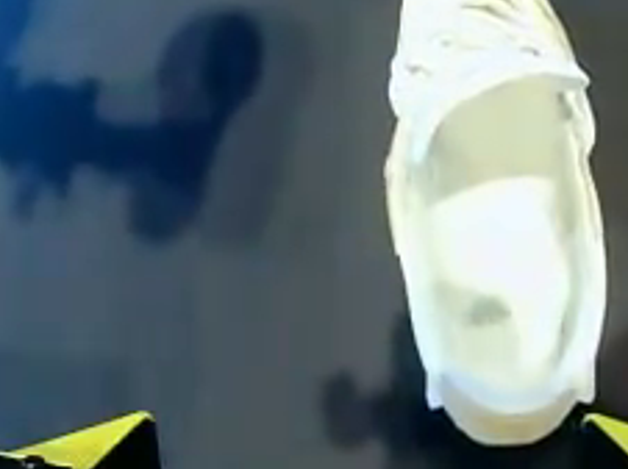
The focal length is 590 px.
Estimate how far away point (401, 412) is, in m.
0.324
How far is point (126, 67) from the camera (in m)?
0.434
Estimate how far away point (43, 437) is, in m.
0.375
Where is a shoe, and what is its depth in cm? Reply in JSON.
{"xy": [496, 203], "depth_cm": 29.7}
